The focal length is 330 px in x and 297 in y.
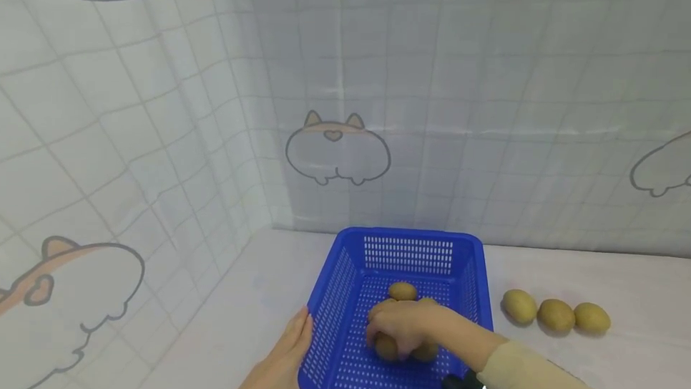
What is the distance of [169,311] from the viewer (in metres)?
0.553

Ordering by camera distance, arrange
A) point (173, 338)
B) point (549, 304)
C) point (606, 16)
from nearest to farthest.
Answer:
point (606, 16), point (549, 304), point (173, 338)

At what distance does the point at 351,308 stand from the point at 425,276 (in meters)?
0.162

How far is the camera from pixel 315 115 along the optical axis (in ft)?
1.982

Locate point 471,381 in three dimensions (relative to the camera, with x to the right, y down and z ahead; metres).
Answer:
(0.142, 0.234, 0.358)

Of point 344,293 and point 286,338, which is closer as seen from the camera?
point 286,338

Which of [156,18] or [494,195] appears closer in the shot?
[156,18]

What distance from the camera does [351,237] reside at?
2.081 ft

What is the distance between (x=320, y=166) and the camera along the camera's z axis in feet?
2.214

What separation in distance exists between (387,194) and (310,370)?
1.252 feet

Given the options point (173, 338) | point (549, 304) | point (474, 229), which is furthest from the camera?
point (474, 229)

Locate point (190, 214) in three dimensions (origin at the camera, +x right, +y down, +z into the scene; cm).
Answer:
(-26.0, 3.7, 56.9)

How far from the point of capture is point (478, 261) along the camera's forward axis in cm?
53.6

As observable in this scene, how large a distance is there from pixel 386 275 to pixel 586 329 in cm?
34.2

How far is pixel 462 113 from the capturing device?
537 mm

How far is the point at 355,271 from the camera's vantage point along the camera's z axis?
650 millimetres

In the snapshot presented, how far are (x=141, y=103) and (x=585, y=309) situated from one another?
2.395ft

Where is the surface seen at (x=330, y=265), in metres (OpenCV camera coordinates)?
(-0.026, 0.135, 0.565)

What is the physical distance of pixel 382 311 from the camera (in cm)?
46.7

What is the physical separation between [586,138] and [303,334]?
54.1 cm

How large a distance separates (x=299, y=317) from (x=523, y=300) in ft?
1.215

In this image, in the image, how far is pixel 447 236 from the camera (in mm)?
603

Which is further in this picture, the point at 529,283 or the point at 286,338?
the point at 529,283
